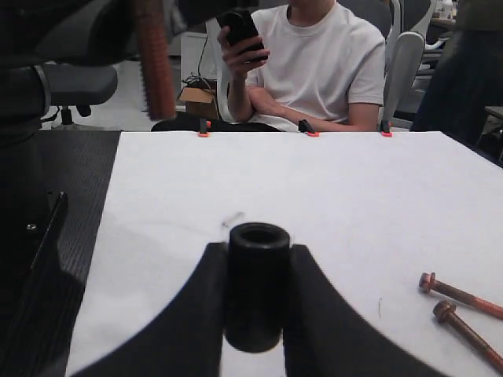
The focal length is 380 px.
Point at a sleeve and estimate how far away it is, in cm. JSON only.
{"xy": [257, 290], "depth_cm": 10.5}
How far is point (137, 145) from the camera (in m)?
0.560
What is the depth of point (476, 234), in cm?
43.4
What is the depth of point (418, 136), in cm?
70.7
